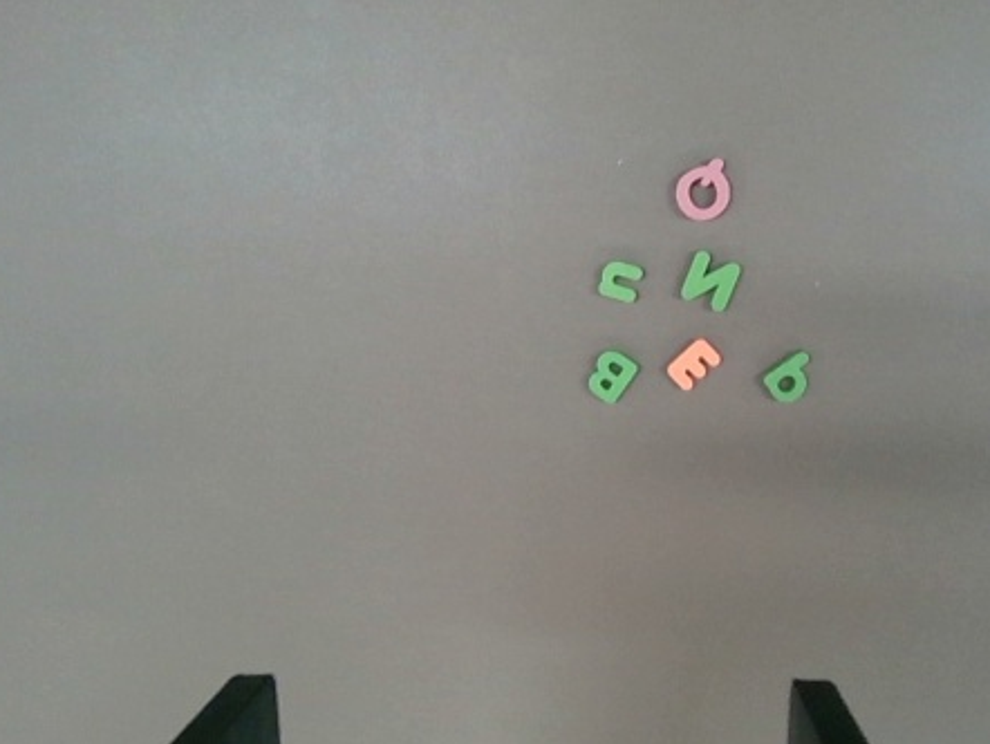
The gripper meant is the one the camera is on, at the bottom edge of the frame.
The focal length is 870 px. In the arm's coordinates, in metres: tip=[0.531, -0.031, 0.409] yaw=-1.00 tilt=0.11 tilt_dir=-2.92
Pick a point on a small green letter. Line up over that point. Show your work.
Small green letter: pixel (612, 377)
Going straight down, the gripper lands at: (594, 377)
Offset right in the picture ≈ 0.012 m
Offset up in the picture ≈ 0.000 m
Picture right, in the arm's axes = (cos(yaw), sin(yaw)) = (cos(-1.00), sin(-1.00)) = (0.540, -0.841)
Picture up, in the arm's axes = (-sin(yaw), cos(yaw)) = (0.841, 0.540)
Move = offset right * picture right + offset up * picture up = 0.012 * (0.540, -0.841) + 0.000 * (0.841, 0.540) = (0.006, -0.010) m
Goal = tip + move = (0.531, -0.031) + (0.006, -0.010) = (0.537, -0.041) m
Length of the move = sqrt(0.006^2 + (-0.010)^2) = 0.012 m
Lined up to begin with (within 0.02 m)? 0.012 < 0.02, so yes
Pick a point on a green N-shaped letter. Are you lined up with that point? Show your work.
Green N-shaped letter: pixel (702, 279)
Going straight down, the gripper lands at: (594, 377)
Offset right in the picture ≈ 0.069 m
Offset up in the picture ≈ 0.063 m
Picture right, in the arm's axes = (cos(yaw), sin(yaw)) = (cos(-1.00), sin(-1.00)) = (0.540, -0.841)
Picture up, in the arm's axes = (-sin(yaw), cos(yaw)) = (0.841, 0.540)
Move = offset right * picture right + offset up * picture up = 0.069 * (0.540, -0.841) + 0.063 * (0.841, 0.540) = (0.090, -0.024) m
Goal = tip + move = (0.531, -0.031) + (0.090, -0.024) = (0.621, -0.055) m
Length of the move = sqrt(0.090^2 + (-0.024)^2) = 0.093 m
Lined up (within 0.02 m)? 0.093 >= 0.02, so no
